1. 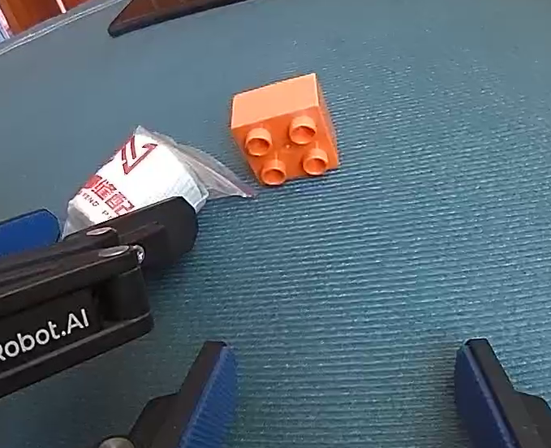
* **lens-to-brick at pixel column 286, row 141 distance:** 173 mm
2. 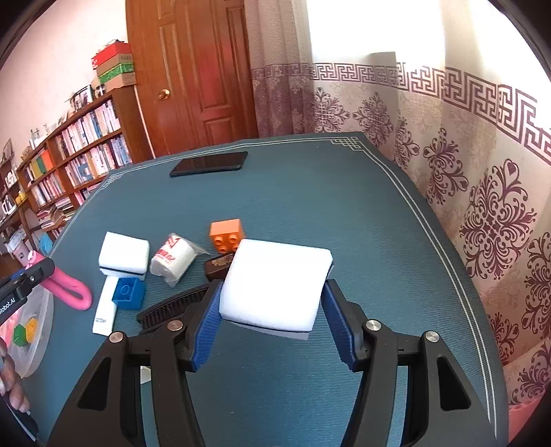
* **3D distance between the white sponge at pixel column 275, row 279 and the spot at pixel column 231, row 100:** 1292 mm
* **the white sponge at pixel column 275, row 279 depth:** 106 mm
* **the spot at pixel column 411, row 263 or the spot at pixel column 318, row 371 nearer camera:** The spot at pixel column 318, row 371
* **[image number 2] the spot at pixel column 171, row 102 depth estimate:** 1030 mm
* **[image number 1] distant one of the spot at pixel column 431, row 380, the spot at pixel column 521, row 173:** The spot at pixel column 521, row 173
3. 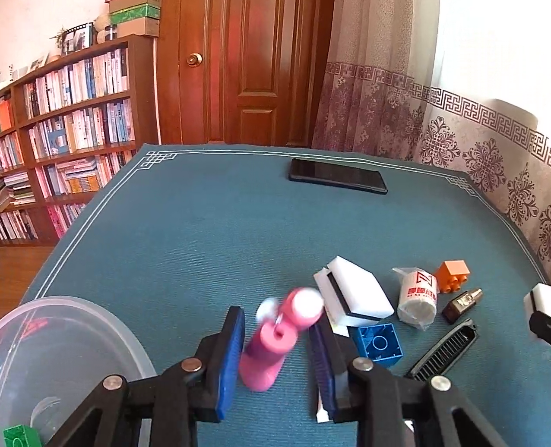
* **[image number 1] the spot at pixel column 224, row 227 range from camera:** 182 mm
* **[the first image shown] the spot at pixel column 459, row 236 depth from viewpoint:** 145 mm
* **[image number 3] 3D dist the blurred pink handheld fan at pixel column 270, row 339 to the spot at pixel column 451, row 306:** 211 mm
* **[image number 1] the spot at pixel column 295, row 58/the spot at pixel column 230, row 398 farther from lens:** The spot at pixel column 295, row 58
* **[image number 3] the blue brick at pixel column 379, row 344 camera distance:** 182 mm
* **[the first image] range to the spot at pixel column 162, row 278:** 175 mm
